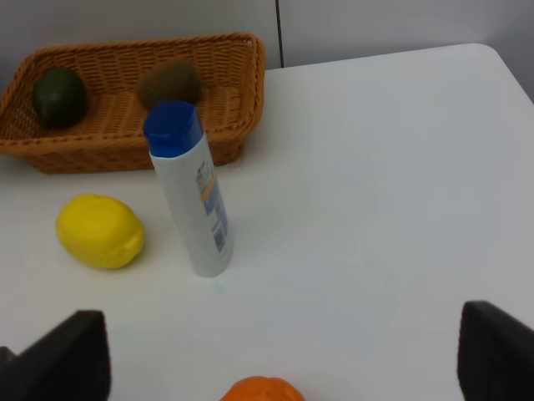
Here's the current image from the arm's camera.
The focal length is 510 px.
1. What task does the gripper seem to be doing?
Possibly sorting or moving items on a table
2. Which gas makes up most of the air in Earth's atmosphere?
Nitrogen
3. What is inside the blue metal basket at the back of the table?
The basket is actually brown and looks woven, and it holds two dark, rounded items that look like fruit or vegetables.
4. i need the depth for the thing near 188,188
(Unit: cm)
37.9 centimeters.
5. Not the length, the width: how wide is the thing near 188,188 (cm)?
4.2 centimeters.
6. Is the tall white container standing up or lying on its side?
It is standing upright on the table.
